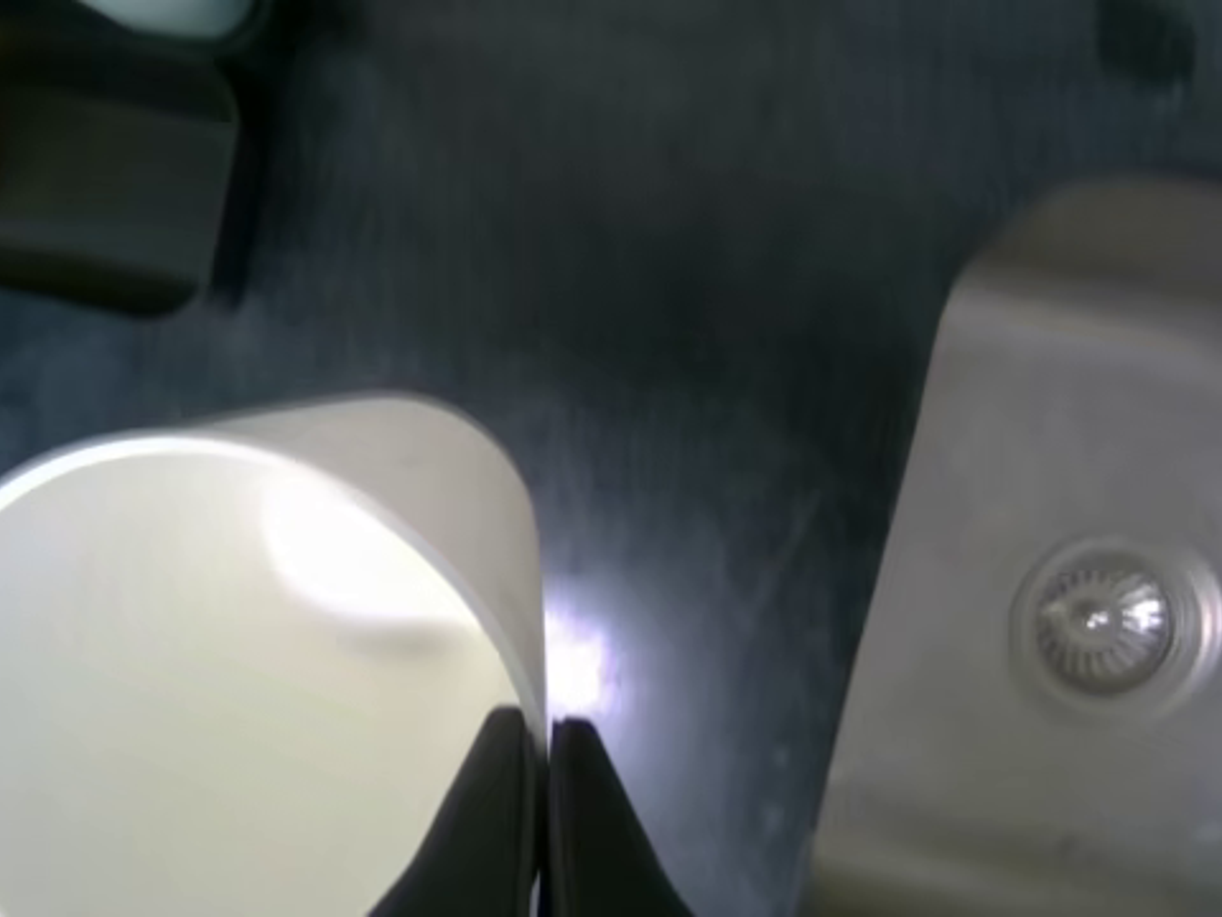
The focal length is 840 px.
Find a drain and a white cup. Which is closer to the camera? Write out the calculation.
Drain: pixel (1118, 607), depth: about 30.6 cm
White cup: pixel (220, 638), depth: about 14.2 cm
Depths: 14.2 < 30.6
Closer to the camera: white cup
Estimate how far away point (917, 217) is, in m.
0.302
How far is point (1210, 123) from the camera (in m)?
0.297
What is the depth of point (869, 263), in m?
0.303
